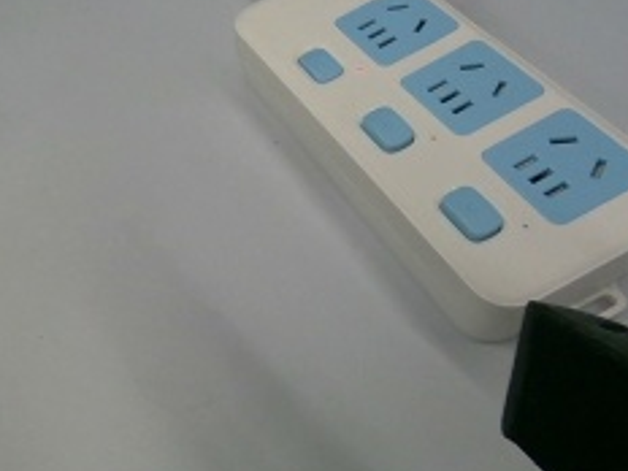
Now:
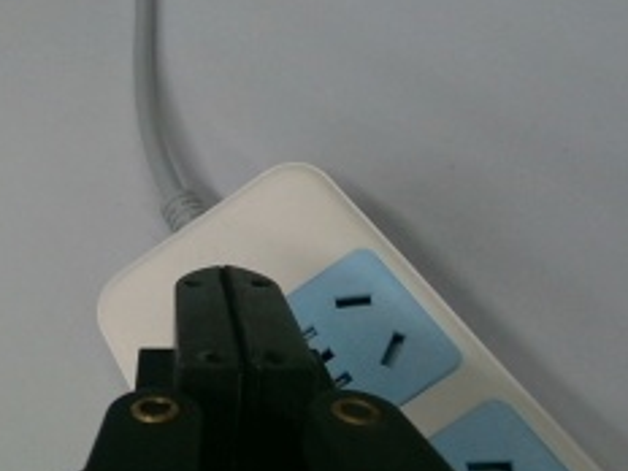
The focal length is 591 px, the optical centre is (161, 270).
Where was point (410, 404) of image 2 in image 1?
[430, 46]
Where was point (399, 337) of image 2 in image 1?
[423, 20]
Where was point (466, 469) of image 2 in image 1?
[459, 68]
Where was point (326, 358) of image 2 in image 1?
[380, 32]
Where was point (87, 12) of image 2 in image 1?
out of view
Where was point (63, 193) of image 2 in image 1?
[186, 2]
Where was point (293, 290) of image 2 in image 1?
[362, 5]
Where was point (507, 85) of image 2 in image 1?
out of view
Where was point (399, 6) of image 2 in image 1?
out of view
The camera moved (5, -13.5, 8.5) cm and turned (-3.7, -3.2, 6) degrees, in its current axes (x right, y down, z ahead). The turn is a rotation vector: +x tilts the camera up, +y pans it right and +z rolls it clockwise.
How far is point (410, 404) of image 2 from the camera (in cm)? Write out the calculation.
In image 1: (430, 46)
Lens distortion: small
With the camera's turn undone = (430, 46) rotated by (3.7, 3.2, -6) degrees = (451, -36)
Disparity in y = -36 - 404 = -440 px
Pixels from centre = -36 - 270 = -306 px
Depth = (focal length · move down - pixels from centre · move ahead) / disparity = (591 · (-13.5) - (-306) · 8.5) / (-440) = (-7978.5 - (-2601)) / (-440) = -5377.5 / (-440) = 12.2 cm
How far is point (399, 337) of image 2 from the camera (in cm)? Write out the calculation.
In image 1: (423, 20)
Lens distortion: small
With the camera's turn undone = (423, 20) rotated by (3.7, 3.2, -6) degrees = (441, -63)
Disparity in y = -63 - 337 = -400 px
Pixels from centre = -63 - 270 = -333 px
Depth = (focal length · move down - pixels from centre · move ahead) / disparity = (591 · (-13.5) - (-333) · 8.5) / (-400) = (-7978.5 - (-2830.5)) / (-400) = -5148 / (-400) = 12.9 cm
